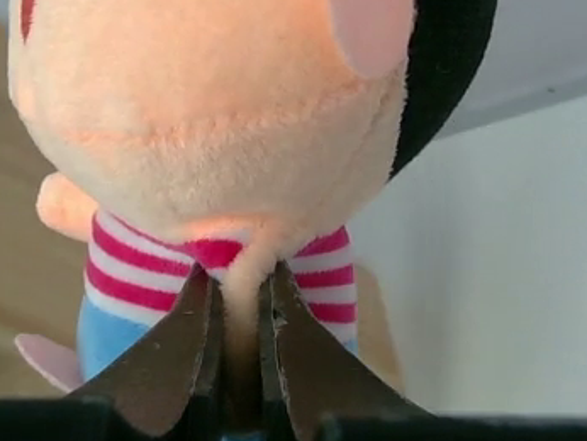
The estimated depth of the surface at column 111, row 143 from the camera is 10.9cm.
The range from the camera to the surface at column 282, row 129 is 11.0cm.
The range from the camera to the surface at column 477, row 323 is 56.6cm.
